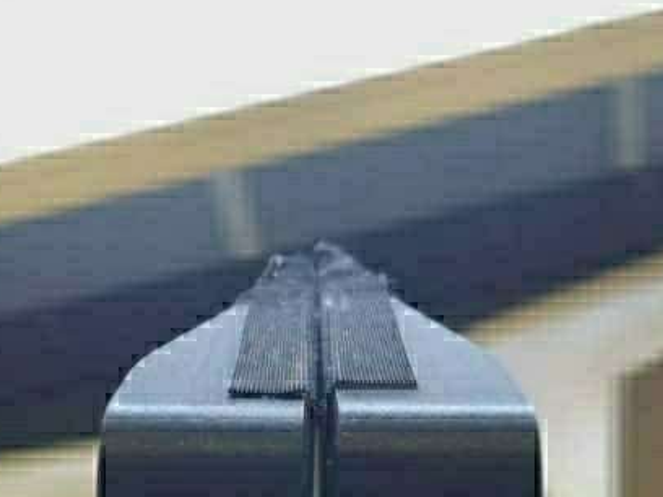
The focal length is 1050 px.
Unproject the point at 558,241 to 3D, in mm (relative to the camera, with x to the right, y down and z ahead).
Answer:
(389, -13, 1805)

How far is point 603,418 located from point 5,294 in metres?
1.033

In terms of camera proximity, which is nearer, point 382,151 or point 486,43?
point 486,43

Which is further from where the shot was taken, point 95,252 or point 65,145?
point 95,252

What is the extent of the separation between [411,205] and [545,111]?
0.266 metres

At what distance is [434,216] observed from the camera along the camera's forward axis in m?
1.745

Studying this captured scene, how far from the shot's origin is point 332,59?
46.98 inches

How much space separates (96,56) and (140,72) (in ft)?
0.268

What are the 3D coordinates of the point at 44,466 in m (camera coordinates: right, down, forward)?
(-0.314, 0.240, 1.167)

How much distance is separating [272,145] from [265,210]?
1.763ft

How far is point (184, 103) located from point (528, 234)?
0.814 meters

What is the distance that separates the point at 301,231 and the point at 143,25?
51.7 cm

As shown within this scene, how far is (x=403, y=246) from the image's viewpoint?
1774 mm

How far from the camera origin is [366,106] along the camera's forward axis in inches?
45.80

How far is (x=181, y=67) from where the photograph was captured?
1227mm

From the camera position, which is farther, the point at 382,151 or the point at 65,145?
the point at 382,151

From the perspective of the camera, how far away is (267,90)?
115.8cm

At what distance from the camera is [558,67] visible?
3.901 ft

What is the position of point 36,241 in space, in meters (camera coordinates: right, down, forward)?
(-0.460, -0.012, 1.658)

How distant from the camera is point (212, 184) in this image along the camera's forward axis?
1586 mm

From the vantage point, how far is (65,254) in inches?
66.36
